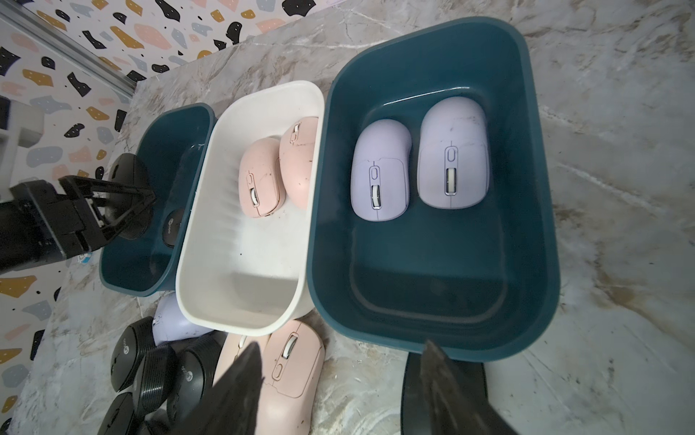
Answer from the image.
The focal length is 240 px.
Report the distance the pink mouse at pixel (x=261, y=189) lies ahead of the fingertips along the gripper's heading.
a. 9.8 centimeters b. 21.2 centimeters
b.

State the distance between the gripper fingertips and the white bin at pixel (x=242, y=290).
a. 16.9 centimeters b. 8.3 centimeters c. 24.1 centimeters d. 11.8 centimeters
c.

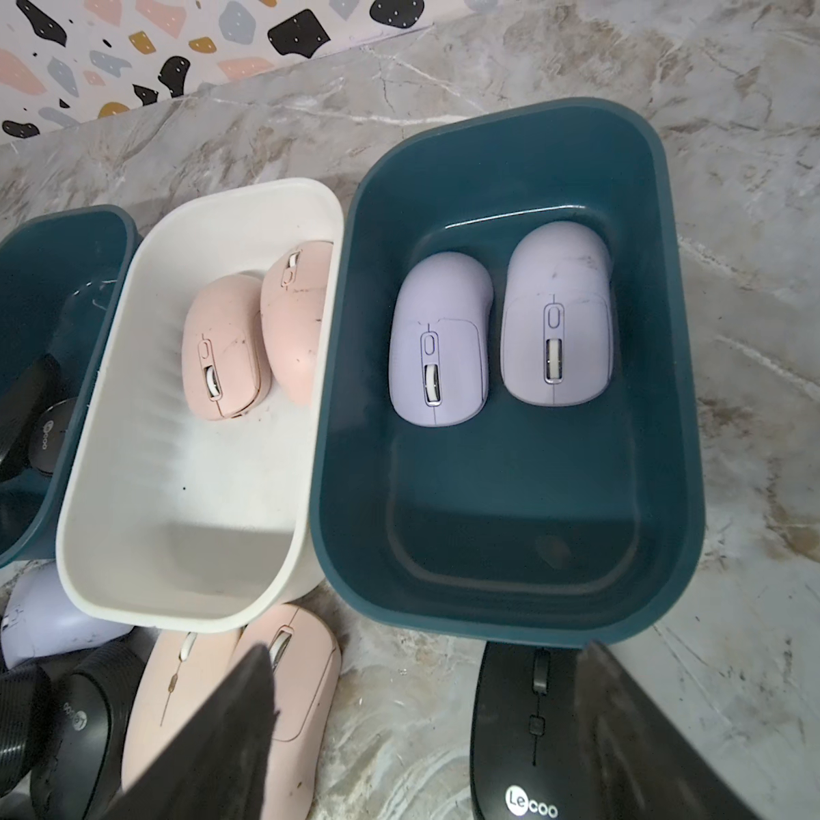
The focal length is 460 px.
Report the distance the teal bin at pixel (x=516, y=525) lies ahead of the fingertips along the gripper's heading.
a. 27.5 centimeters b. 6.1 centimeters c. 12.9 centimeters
c.

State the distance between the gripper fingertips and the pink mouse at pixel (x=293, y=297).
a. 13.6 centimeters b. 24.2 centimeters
b.

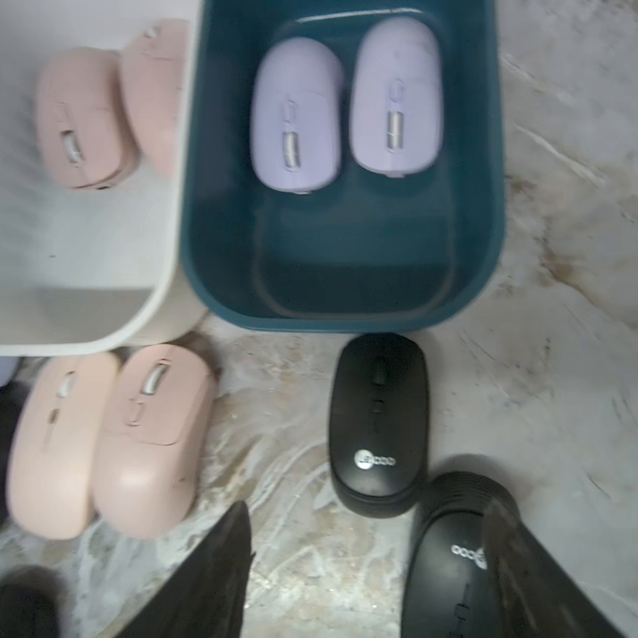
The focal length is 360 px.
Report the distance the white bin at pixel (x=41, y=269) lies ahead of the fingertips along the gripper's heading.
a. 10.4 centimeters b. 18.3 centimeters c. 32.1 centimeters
b.

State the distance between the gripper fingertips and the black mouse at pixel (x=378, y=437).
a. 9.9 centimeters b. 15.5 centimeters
a.

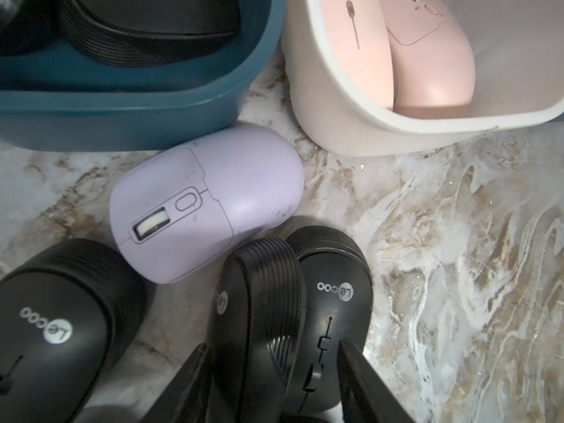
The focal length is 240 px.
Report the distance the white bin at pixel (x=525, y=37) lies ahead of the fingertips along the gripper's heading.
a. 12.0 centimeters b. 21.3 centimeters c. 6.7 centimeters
a.

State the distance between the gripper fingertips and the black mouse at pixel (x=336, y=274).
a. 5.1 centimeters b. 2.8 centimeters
a.

